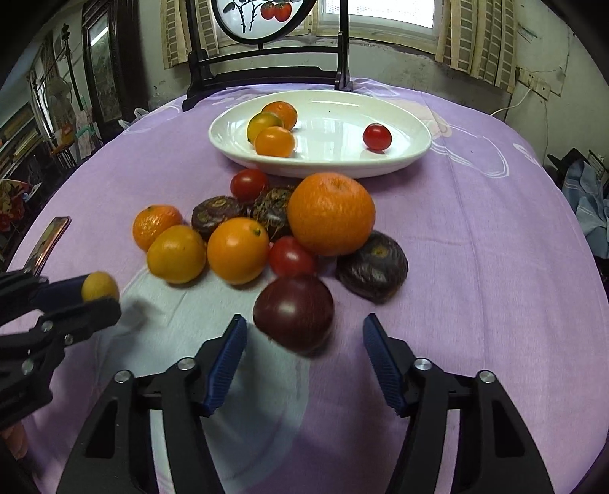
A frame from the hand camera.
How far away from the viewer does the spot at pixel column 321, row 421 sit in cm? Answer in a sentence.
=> In camera coordinates, the spot at pixel column 321, row 421 has a depth of 9.5 cm.
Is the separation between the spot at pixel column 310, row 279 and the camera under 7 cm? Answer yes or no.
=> No.
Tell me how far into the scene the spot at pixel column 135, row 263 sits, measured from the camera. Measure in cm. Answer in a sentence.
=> The distance from the camera to the spot at pixel column 135, row 263 is 15.5 cm.
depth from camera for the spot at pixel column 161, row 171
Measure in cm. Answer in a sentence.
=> Measured from the camera, the spot at pixel column 161, row 171 is 23.3 cm away.
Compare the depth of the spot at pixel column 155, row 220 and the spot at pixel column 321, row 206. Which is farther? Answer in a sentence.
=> Of the spot at pixel column 155, row 220 and the spot at pixel column 321, row 206, the one farther from the camera is the spot at pixel column 155, row 220.
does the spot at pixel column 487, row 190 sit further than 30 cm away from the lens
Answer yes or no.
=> No.
